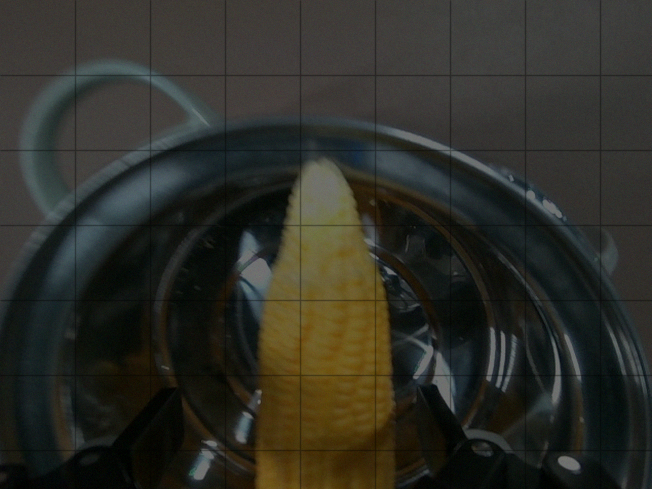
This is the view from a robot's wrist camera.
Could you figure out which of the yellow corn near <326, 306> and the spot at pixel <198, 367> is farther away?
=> the spot at pixel <198, 367>
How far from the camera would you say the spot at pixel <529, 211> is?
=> 0.109 m
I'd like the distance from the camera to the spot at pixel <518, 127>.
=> 0.231 m
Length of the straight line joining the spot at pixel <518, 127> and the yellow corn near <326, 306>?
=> 0.179 m
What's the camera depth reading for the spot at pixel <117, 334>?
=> 0.184 m
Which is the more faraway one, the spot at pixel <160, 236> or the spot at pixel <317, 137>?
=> the spot at pixel <160, 236>
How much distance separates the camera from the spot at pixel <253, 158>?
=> 0.122 m
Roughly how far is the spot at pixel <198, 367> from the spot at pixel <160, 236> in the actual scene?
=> 0.096 m
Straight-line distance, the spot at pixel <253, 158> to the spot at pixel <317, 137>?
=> 0.022 m
